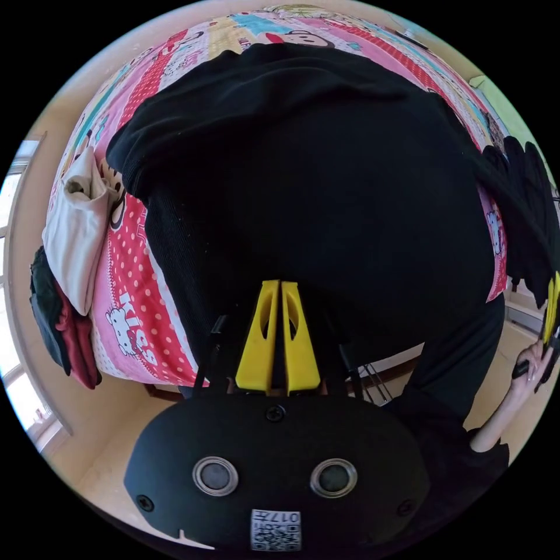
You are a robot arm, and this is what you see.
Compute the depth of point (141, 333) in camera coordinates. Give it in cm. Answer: 17.8 cm.
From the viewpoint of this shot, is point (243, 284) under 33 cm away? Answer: Yes.
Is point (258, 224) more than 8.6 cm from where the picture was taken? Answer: Yes.
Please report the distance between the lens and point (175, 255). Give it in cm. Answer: 13.8 cm.
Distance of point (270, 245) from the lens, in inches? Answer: 6.1 in.
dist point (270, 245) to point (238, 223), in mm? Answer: 40 mm.
